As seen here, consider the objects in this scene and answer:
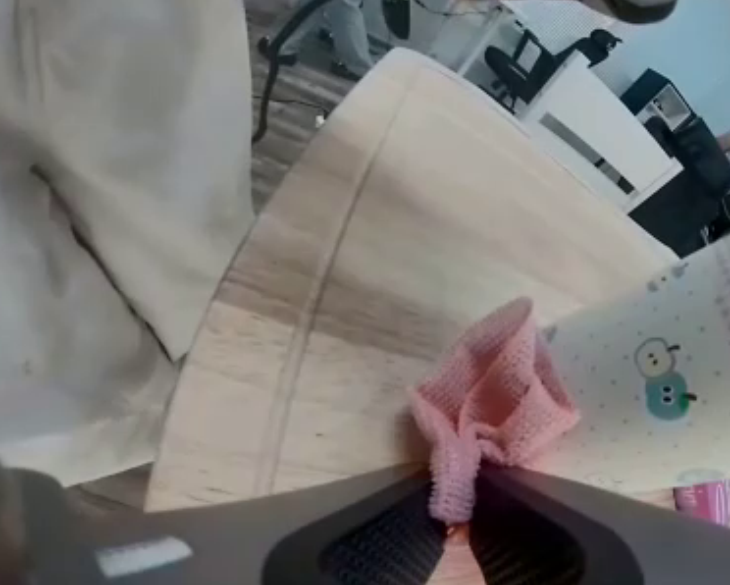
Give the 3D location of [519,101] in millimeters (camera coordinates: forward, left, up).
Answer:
(1944, -1115, 1579)

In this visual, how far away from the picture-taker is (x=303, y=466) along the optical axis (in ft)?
0.310

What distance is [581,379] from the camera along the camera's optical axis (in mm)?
85

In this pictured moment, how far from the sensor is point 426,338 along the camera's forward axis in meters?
0.131

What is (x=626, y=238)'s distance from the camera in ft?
0.960

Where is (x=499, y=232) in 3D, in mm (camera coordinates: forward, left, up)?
(188, -90, 43)

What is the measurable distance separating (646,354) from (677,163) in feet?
2.302

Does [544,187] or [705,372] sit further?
[544,187]

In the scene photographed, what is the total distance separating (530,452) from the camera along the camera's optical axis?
0.283 feet

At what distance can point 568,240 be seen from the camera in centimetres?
22.0

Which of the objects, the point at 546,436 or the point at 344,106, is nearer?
the point at 546,436

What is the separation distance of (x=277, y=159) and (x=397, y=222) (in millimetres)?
1195

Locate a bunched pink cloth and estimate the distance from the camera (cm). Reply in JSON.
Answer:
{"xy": [493, 393], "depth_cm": 10.0}

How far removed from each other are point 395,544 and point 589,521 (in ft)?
0.177

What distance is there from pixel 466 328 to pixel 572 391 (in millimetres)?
62

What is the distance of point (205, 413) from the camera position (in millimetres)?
95

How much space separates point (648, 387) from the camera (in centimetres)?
5.2

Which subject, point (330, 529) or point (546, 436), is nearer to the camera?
point (330, 529)
